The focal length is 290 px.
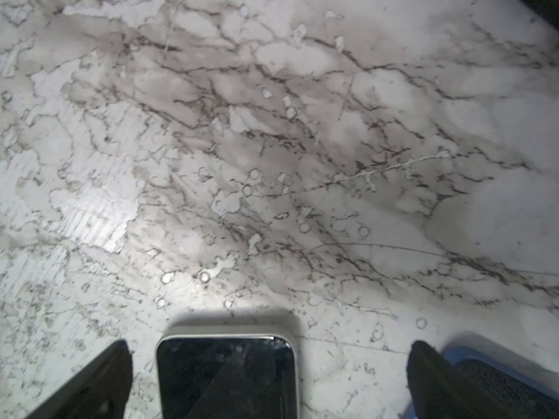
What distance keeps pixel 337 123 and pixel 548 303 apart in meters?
0.133

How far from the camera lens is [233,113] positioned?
0.135 meters

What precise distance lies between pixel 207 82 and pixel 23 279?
5.37 inches

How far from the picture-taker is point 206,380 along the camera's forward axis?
0.484 ft

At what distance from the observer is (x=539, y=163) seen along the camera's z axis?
13.8 centimetres

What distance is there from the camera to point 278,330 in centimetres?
14.5

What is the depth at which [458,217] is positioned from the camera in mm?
143

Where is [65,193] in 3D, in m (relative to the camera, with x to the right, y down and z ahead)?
(-0.108, -0.008, 0.142)

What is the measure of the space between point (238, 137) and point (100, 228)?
0.083 meters

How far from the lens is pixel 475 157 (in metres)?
0.138

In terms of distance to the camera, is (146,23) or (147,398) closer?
(146,23)

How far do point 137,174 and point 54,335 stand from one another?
96mm

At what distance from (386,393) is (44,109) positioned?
218 mm

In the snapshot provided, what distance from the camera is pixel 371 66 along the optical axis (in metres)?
0.131

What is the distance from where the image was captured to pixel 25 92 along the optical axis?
13.4 centimetres

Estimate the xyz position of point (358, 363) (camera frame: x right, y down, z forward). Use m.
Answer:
(0.041, 0.074, 0.156)

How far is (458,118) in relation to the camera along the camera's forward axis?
0.443 ft

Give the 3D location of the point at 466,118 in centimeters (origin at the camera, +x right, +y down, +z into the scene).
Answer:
(8.6, -4.0, 13.5)

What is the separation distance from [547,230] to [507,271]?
0.085 ft

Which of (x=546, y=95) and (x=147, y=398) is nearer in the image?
(x=546, y=95)
